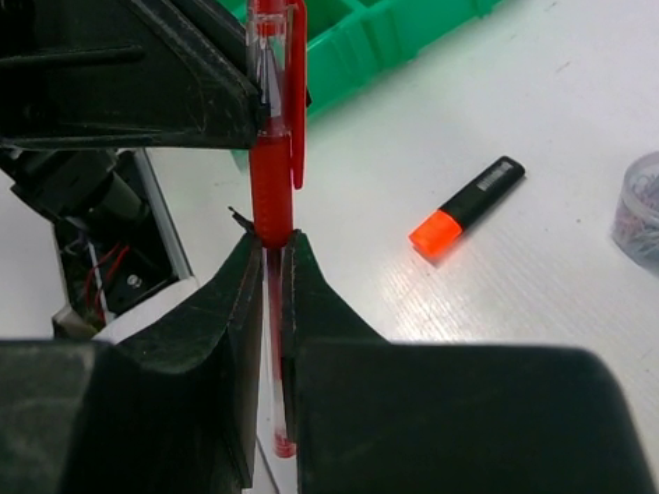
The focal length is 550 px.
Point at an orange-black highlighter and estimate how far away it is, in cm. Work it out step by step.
Position in the image: (469, 205)
Edge pixels: (419, 250), (515, 161)
Size in the image = √((515 - 419)² + (250 - 161)²) = 131 px
Real size ≈ 10.6 cm
Depth = focal length · real size / size in the image = 550 · 10.6 / 131 = 44.5 cm
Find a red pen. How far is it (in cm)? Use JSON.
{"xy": [277, 10], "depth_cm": 11.9}
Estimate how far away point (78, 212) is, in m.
0.486
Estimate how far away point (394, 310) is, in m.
0.406
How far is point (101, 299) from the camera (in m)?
0.505
